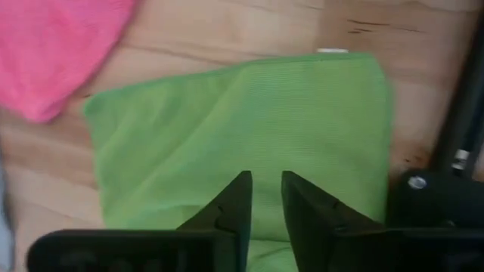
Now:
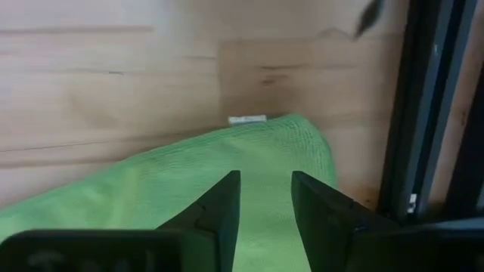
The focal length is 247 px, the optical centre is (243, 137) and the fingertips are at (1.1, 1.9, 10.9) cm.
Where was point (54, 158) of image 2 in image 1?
[197, 53]
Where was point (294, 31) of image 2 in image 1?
out of view
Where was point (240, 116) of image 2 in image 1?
[328, 48]
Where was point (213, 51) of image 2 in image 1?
[321, 4]
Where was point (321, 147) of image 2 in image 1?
[382, 84]
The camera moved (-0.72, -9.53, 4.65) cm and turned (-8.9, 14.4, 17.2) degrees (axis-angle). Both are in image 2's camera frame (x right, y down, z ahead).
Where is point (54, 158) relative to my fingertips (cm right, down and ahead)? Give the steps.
In image 1: (197, 53)
Lens distortion: small
Corrected for the turn = (197, 53) rotated by (8.9, -14.4, -17.2) degrees = (89, 28)
Parallax in y = 28 - 158 = -130 px
Pixels from centre = 28 - 137 = -109 px
Depth = (focal length · move down - pixels from centre · move ahead) / parallax = (247 · (-9.53) - (-109) · 4.65) / (-130) = (-2353.91 - (-506.85)) / (-130) = -1847.06 / (-130) = 14.2 cm
Right of the camera = (x - centre x) · depth / focal length = (54 - 243) · 14.2 / 247 = -10.9 cm
Down from the camera = (y - centre y) · depth / focal length = (158 - 137) · 14.2 / 247 = 1.2 cm
From the fingertips = (right, down, depth) - fingertips = (-10.9, 1.2, 14.2) - (1.1, 1.9, 10.9) = (-12.0, -0.7, 3.3) cm
Between the fingers? no
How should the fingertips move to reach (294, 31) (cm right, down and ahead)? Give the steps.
In image 1: out of view, so can't triangulate
Depth ≈ 13.3 cm
Right of the camera = (x - centre x) · depth / focal length = (294 - 243) · 13.3 / 247 = 2.7 cm
Down from the camera = (y - centre y) · depth / focal length = (31 - 137) · 13.3 / 247 = -5.7 cm
From the fingertips = (right, down, depth) - fingertips = (2.7, -5.7, 13.3) - (1.1, 1.9, 10.9) = (1.6, -7.6, 2.4) cm
Between the fingers? no
